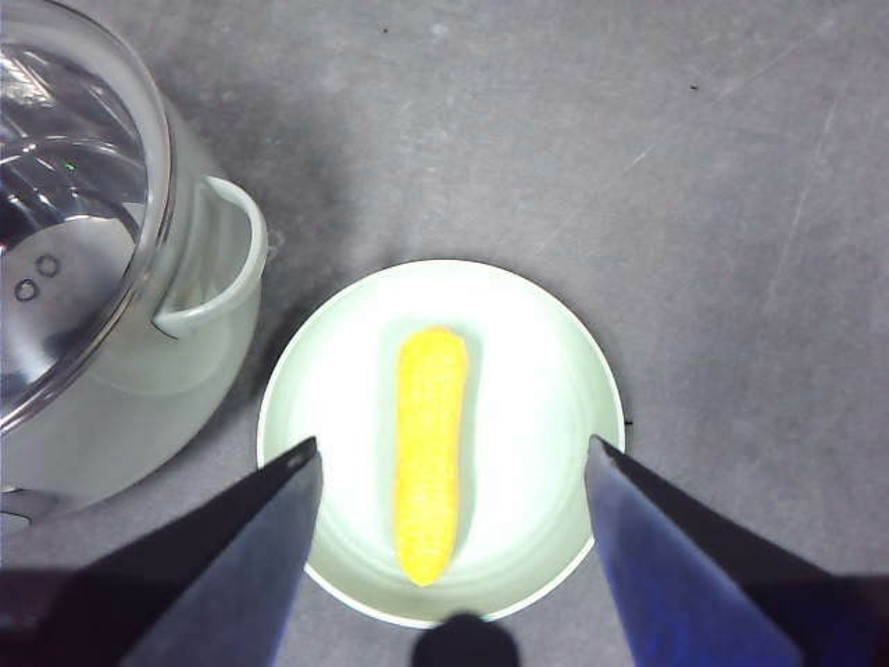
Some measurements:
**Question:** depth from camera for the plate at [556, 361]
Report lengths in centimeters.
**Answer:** 36.9 cm

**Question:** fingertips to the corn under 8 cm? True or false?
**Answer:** False

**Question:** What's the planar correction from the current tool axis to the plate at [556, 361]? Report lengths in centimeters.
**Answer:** Right by 6.0 cm and down by 7.8 cm

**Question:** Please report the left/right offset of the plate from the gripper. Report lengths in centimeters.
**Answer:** Right by 6.0 cm

